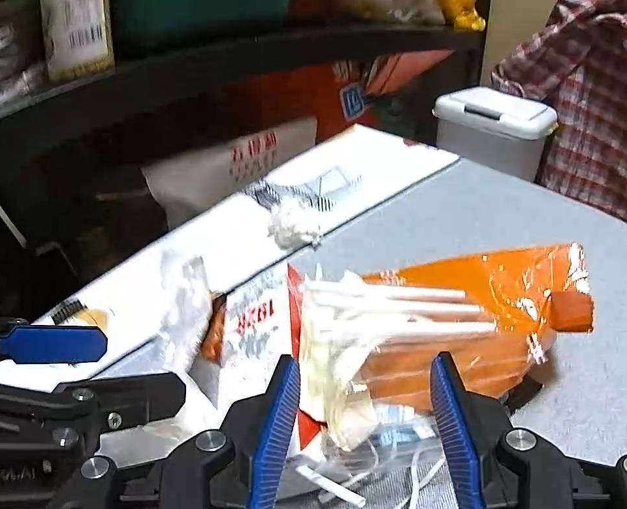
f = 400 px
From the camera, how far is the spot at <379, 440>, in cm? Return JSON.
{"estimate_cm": 17.3}
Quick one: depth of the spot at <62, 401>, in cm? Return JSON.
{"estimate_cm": 9.5}
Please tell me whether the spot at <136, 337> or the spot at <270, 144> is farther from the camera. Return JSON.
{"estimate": "spot at <270, 144>"}
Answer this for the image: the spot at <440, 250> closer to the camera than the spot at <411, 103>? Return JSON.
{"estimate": true}
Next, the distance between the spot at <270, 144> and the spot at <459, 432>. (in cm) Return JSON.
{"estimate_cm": 46.4}
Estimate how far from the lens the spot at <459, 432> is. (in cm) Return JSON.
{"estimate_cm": 7.9}
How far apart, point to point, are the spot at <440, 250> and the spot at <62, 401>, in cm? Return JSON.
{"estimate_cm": 30.5}
